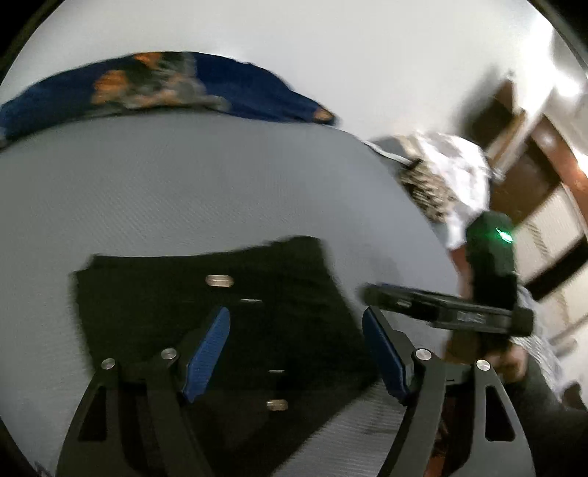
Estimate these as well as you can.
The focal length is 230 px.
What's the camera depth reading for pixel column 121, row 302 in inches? around 6.1in
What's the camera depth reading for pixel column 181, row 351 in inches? around 2.8in
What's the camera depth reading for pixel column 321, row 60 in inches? around 18.5in
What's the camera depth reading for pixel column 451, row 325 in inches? around 4.8in
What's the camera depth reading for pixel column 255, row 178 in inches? around 13.6in
